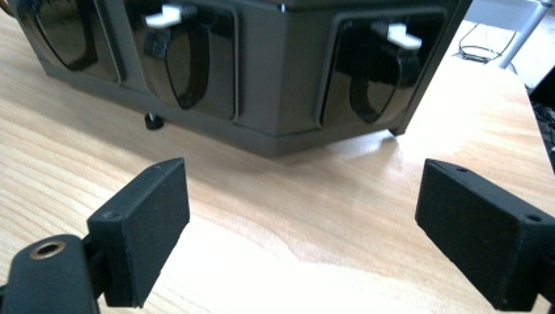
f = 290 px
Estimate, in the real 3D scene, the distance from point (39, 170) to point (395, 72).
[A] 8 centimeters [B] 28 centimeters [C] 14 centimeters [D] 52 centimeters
B

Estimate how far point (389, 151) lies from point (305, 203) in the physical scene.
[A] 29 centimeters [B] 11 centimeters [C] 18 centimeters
B

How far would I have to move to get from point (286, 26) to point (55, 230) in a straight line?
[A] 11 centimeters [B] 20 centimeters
B

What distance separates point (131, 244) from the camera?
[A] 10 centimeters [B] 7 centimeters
B

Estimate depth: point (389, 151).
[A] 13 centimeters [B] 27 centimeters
B

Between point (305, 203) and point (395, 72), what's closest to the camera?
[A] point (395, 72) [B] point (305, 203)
A

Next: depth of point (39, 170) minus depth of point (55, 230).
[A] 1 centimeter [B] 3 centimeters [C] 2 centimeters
B

